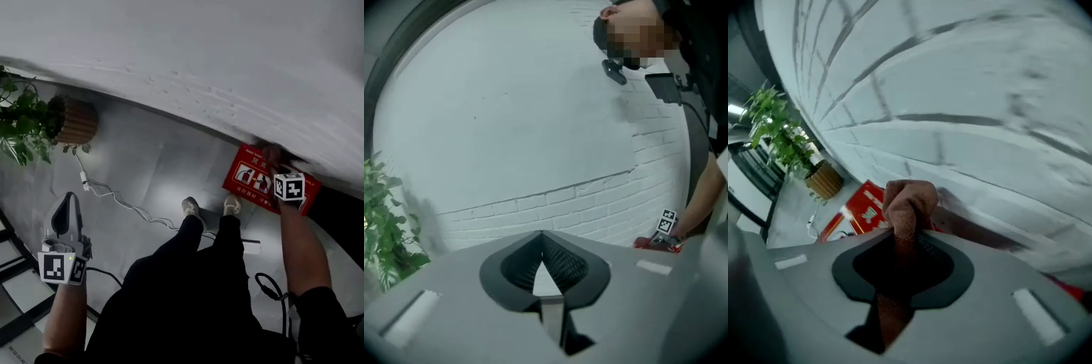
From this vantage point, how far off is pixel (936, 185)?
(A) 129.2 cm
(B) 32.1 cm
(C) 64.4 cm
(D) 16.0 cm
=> D
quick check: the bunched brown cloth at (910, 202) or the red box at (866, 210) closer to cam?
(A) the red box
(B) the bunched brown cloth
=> B
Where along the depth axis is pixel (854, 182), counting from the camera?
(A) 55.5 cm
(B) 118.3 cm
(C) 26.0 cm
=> B
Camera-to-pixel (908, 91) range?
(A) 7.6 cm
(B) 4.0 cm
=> A
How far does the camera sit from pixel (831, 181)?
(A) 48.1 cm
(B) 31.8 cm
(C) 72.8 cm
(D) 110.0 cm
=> D
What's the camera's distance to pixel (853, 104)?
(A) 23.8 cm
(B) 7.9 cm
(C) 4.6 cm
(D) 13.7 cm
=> D
